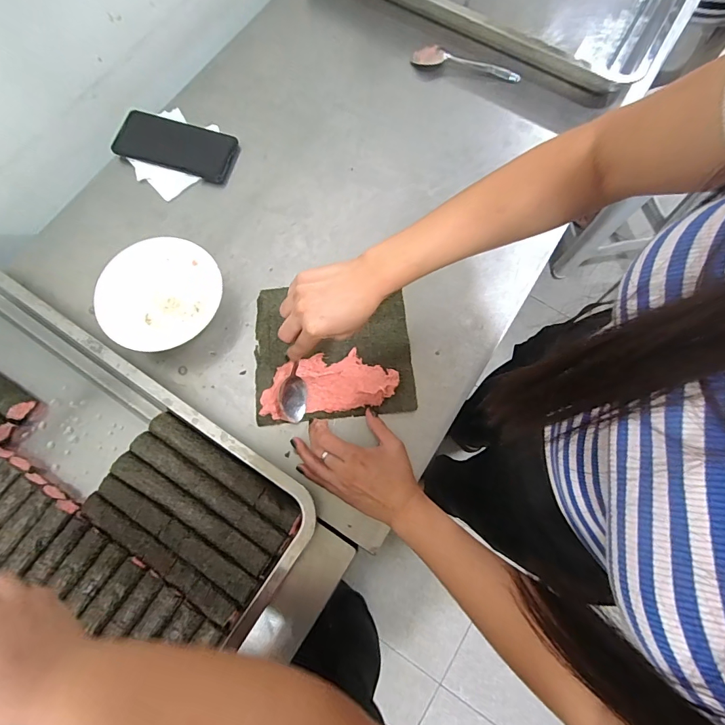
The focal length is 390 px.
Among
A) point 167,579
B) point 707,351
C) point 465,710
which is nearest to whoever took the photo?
point 707,351

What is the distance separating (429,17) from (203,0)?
1.183ft

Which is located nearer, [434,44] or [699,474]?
[699,474]

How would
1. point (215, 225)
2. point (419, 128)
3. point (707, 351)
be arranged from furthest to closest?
point (419, 128)
point (215, 225)
point (707, 351)

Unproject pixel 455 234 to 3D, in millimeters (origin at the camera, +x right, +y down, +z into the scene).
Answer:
(83, -114, 351)

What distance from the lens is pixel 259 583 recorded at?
41.0cm

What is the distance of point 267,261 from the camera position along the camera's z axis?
1.772 ft

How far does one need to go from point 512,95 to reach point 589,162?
431 mm

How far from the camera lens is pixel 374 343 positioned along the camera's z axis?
0.50 metres

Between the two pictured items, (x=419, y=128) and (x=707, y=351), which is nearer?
(x=707, y=351)

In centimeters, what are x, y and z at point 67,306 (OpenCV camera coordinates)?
(-38.8, -7.4, 51.9)

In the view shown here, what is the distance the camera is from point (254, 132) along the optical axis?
0.60 meters

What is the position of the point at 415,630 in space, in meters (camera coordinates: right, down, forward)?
(0.152, 0.773, 1.135)

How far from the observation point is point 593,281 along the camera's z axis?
1418mm

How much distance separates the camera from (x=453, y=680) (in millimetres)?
1094

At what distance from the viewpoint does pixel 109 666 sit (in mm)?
285

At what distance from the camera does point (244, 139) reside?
23.31 inches

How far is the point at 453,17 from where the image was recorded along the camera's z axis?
62.5 cm

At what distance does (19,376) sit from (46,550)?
218 mm

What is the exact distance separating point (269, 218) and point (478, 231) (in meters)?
0.33

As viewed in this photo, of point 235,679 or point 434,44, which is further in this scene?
point 434,44

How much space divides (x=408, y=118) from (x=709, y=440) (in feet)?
2.04

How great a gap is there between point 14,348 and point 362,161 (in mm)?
531
